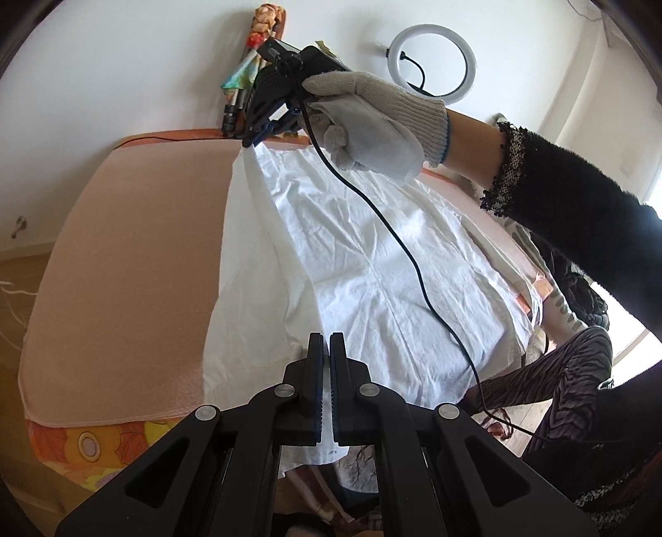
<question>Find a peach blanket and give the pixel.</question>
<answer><137, 256></answer>
